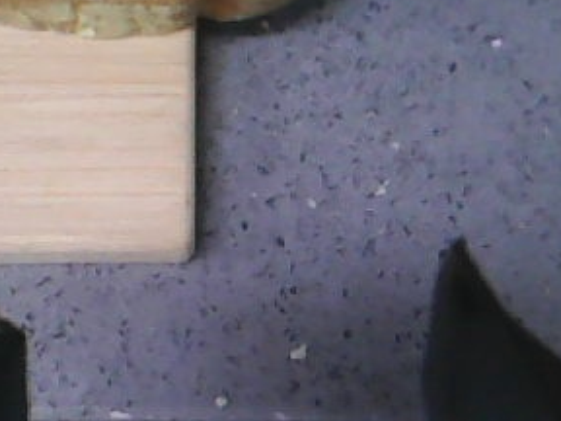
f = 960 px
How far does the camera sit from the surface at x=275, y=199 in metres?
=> 0.257m
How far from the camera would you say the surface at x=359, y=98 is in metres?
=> 0.266m
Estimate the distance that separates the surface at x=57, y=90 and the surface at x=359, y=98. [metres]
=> 0.083m
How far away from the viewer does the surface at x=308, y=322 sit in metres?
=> 0.248m
